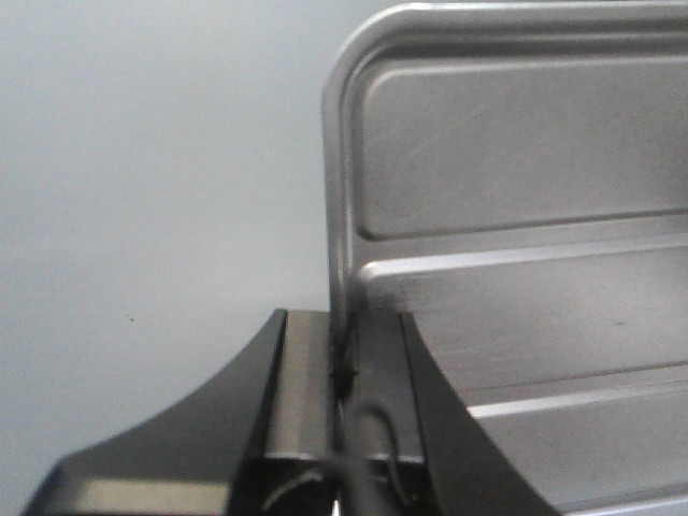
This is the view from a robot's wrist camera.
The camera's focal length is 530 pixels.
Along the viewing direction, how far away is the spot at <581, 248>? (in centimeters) 12.6 cm.
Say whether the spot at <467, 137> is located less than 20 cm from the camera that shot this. Yes.
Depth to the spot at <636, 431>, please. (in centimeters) 14.7 cm.
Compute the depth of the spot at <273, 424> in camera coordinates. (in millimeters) 83 mm.
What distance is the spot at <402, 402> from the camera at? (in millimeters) 84 mm.
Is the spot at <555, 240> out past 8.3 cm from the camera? Yes.
